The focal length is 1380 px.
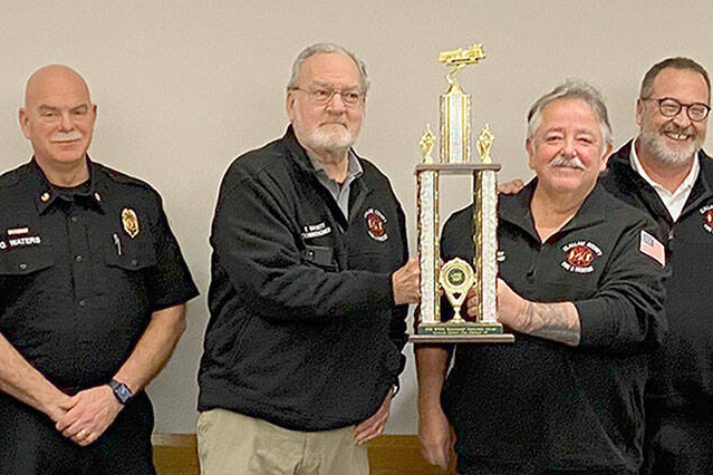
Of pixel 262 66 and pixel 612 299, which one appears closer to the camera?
pixel 612 299

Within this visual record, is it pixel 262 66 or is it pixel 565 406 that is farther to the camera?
pixel 262 66

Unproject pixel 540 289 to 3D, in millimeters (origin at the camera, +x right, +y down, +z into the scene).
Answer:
(443, 125, 3343)

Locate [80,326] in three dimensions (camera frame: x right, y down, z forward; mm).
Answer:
(-710, 228, 3508)

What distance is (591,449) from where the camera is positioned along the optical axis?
3.30 m

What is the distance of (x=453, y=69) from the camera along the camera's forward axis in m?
3.22

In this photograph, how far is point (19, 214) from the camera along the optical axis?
353 centimetres

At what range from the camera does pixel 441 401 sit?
11.8 feet

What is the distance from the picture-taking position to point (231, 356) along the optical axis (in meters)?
3.40

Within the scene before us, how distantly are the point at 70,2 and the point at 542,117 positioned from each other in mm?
1409

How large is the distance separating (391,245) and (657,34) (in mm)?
1251

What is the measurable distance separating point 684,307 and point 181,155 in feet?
4.81

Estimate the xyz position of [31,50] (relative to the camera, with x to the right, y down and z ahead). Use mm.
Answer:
(-926, -533, 3891)

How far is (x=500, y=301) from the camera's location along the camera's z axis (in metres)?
3.16

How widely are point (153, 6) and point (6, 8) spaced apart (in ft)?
1.37

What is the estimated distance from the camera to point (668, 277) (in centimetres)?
366

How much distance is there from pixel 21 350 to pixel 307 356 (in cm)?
77

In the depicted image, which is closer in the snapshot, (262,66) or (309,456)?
(309,456)

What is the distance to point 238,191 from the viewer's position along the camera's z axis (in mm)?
3373

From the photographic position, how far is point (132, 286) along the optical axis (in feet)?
11.8

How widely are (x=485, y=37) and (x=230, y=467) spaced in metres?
1.56
